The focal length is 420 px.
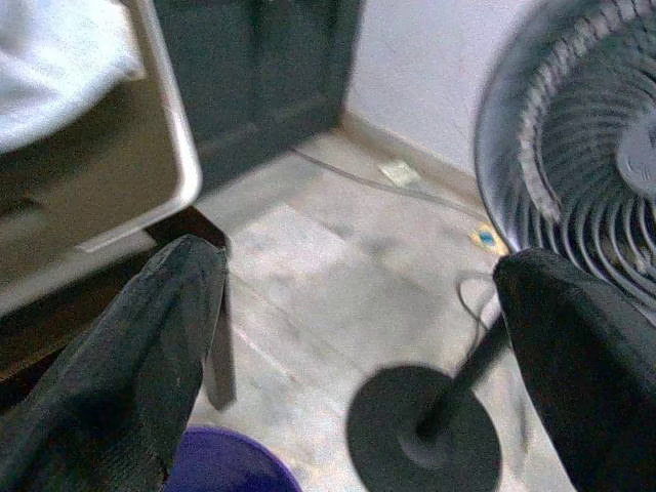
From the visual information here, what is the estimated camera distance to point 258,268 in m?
1.025

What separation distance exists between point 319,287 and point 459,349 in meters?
0.353

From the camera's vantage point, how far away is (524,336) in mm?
89

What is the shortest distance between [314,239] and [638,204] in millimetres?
863

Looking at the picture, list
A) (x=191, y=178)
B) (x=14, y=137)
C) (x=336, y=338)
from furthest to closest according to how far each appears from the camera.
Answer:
(x=336, y=338), (x=191, y=178), (x=14, y=137)

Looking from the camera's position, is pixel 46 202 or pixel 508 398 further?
pixel 508 398

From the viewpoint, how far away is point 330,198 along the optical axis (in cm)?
124.0

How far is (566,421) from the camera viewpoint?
0.243 ft

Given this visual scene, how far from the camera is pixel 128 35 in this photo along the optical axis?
280 millimetres

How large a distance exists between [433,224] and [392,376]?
0.516 meters

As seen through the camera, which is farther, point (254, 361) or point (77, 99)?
point (254, 361)

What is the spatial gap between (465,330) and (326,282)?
0.349 meters

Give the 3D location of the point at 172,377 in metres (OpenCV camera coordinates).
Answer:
(-0.026, 0.023, 0.070)

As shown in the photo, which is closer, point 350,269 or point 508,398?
point 508,398

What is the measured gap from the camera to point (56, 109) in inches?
9.73

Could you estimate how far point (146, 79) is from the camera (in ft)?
1.005

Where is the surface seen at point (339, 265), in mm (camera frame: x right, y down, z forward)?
(29, 58, 1061)

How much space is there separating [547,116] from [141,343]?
33.6 cm

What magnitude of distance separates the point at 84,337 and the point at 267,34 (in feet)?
3.657

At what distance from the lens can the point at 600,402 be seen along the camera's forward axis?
0.065 metres

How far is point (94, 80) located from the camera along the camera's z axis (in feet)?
0.849

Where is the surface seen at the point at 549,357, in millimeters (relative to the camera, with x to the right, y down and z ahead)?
(42, 22, 79)

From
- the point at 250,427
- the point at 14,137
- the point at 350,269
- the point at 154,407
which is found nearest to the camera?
the point at 154,407
